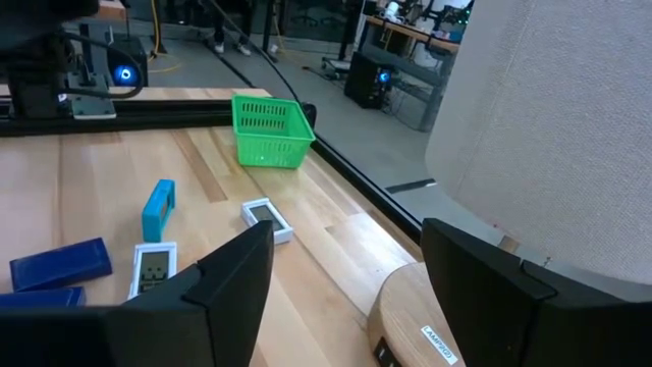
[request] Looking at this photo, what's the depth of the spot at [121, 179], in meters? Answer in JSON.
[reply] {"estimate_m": 0.393}
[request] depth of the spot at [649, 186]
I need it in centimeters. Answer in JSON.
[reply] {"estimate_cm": 12.2}
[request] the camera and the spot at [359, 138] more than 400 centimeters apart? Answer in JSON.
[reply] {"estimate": false}
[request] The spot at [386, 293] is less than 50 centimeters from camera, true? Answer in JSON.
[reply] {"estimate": true}
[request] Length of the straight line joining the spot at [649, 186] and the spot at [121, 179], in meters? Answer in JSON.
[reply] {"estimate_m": 0.452}
